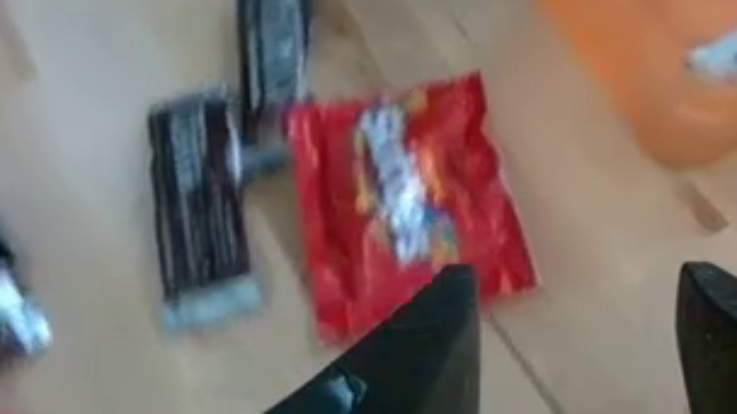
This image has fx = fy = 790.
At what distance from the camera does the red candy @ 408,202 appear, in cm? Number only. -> 26
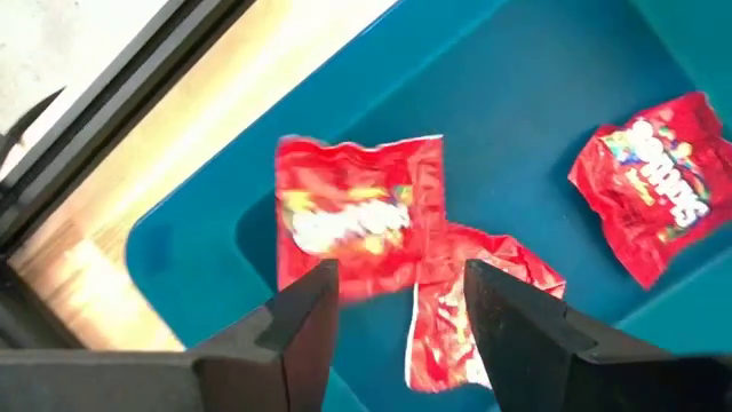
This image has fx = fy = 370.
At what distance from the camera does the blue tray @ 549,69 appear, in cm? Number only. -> 18
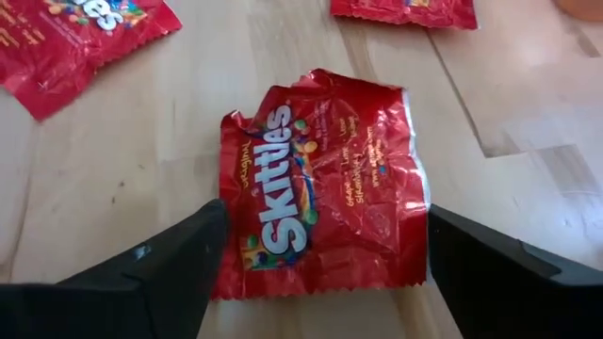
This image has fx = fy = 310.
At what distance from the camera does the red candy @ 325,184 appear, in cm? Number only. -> 8
